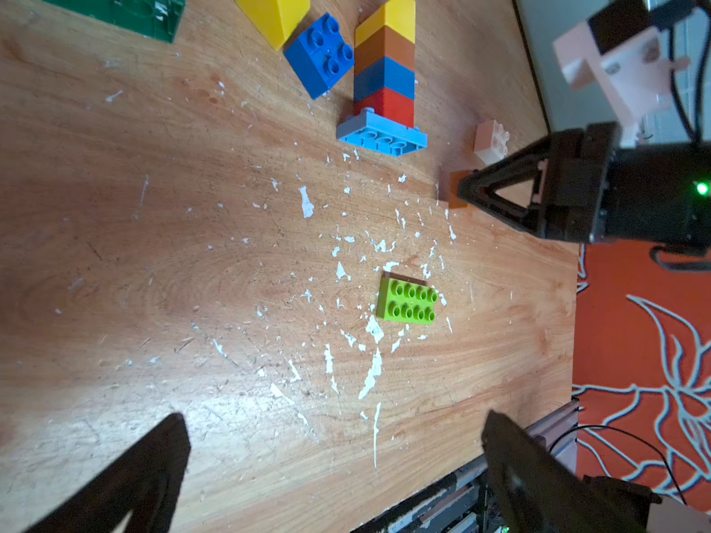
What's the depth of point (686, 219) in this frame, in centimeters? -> 18.8
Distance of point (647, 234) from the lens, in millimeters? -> 200
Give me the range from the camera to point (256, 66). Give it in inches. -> 6.7
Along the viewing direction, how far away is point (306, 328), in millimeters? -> 203
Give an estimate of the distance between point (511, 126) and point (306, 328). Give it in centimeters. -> 37.5
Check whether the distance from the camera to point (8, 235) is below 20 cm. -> Yes
